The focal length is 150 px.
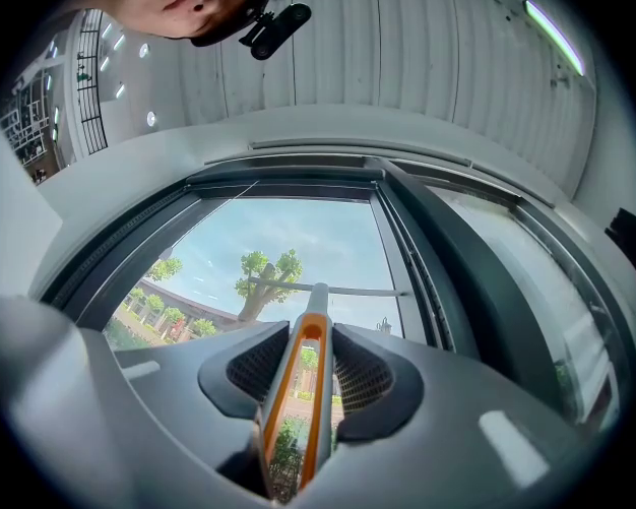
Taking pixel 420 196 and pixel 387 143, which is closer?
pixel 420 196

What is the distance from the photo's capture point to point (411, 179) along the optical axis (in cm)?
39.6

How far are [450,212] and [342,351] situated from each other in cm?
31.1

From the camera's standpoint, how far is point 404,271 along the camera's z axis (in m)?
0.220

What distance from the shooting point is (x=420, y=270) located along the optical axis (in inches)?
7.45

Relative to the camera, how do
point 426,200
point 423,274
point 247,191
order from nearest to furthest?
point 423,274 < point 426,200 < point 247,191

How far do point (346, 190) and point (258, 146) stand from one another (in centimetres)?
104.2

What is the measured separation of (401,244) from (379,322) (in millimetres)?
137

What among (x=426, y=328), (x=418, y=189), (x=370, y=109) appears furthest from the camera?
(x=370, y=109)

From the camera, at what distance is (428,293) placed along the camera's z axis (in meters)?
0.163

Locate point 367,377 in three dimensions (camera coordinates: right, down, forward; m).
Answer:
(0.024, 0.060, 0.062)

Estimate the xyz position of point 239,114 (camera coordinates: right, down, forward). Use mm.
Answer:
(-754, -1348, 1045)

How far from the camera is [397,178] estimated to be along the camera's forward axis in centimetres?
38.5

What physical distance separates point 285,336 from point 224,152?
1.121 m

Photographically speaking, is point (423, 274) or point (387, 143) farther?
point (387, 143)

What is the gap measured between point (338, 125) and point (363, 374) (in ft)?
4.401

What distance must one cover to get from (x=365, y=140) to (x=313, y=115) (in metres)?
0.439

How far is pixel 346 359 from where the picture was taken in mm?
78

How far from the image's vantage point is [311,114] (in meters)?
0.904

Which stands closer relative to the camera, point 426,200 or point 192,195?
point 426,200

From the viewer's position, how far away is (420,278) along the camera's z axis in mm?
183

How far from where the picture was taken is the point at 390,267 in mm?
284

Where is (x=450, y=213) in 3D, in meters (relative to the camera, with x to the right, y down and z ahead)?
(0.248, -0.073, 0.230)
